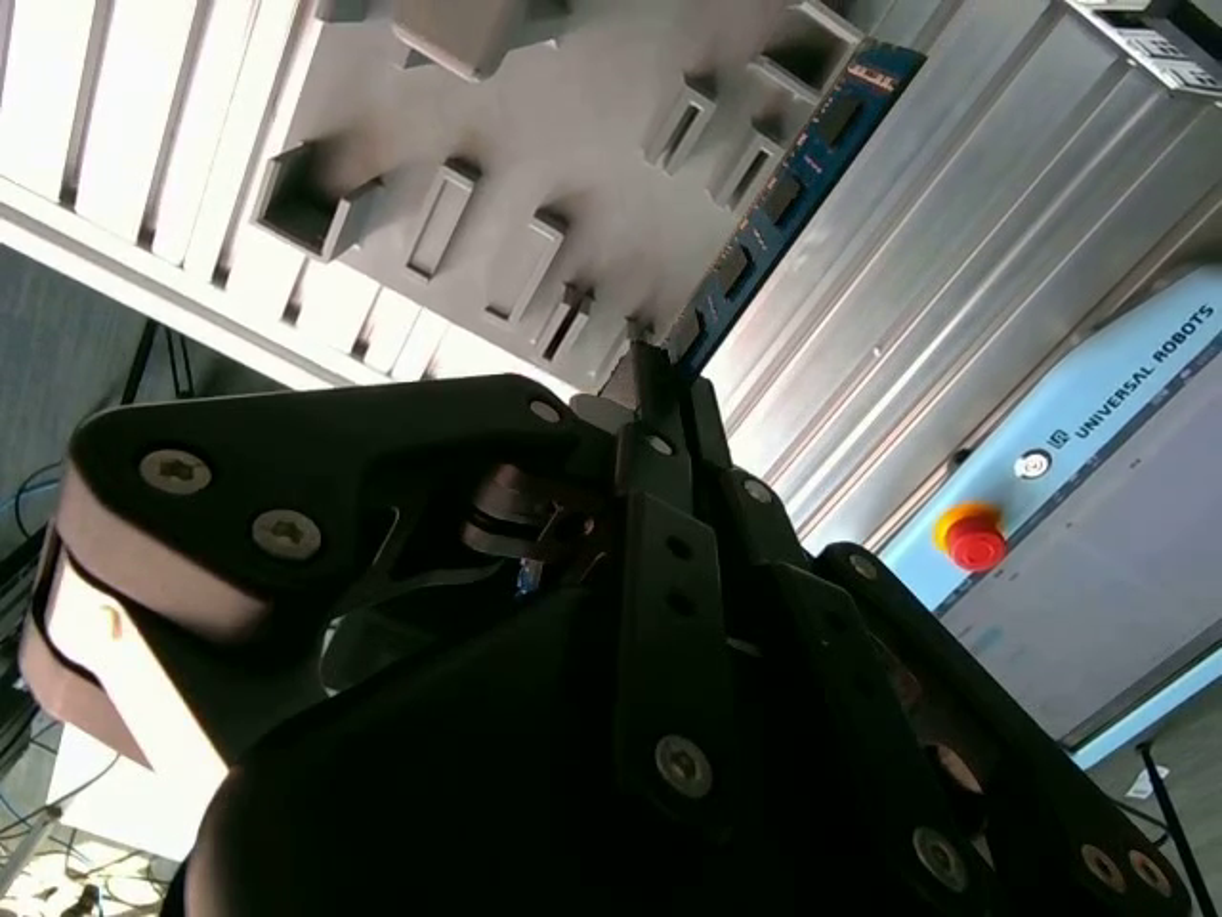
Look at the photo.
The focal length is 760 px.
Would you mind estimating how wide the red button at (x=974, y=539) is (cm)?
Something like 2.9 centimeters.

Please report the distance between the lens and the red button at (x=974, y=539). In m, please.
Looks like 0.394 meters.

